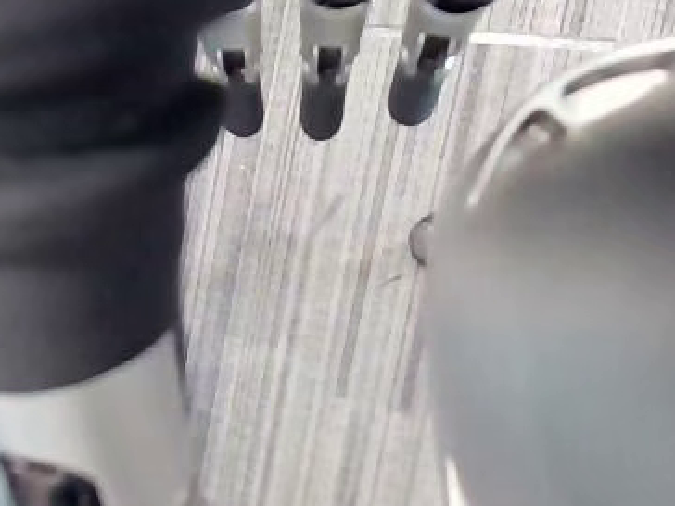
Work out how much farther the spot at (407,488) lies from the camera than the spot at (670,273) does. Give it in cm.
49.7
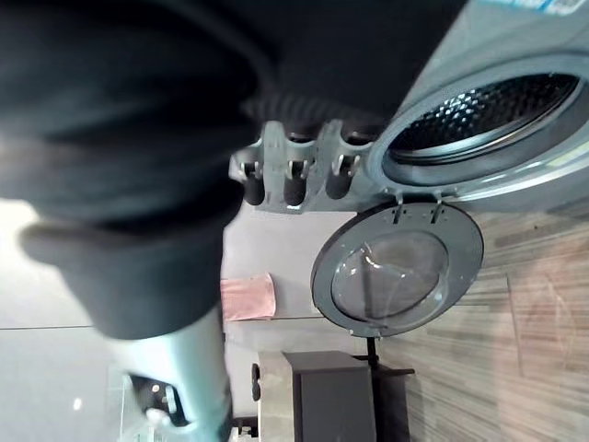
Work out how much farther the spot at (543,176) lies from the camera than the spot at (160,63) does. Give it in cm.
44.7
